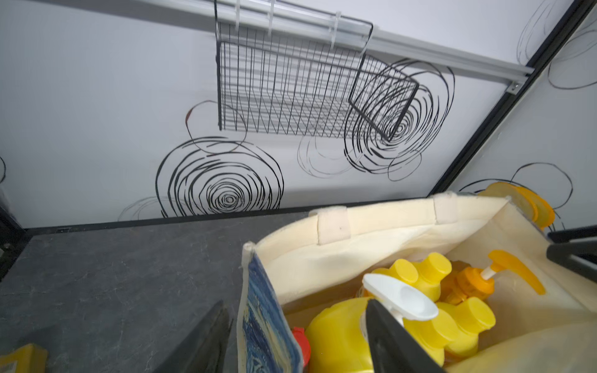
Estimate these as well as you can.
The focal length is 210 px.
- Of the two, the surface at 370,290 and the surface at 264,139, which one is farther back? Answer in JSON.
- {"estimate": "surface at 264,139"}
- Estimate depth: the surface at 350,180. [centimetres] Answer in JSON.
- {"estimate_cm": 66.1}
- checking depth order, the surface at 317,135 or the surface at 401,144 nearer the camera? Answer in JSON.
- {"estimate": "surface at 317,135"}
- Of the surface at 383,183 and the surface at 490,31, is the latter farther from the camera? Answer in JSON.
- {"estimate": false}
